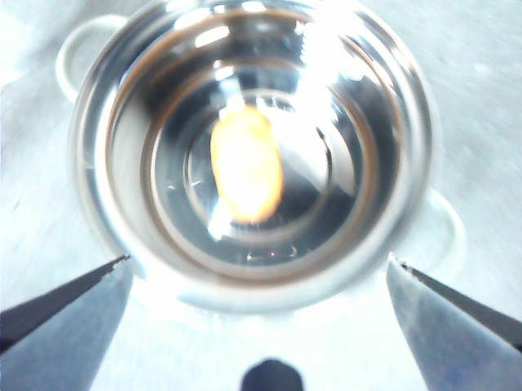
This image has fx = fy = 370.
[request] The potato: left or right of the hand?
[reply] left
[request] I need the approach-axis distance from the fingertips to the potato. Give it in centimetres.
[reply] 13.3
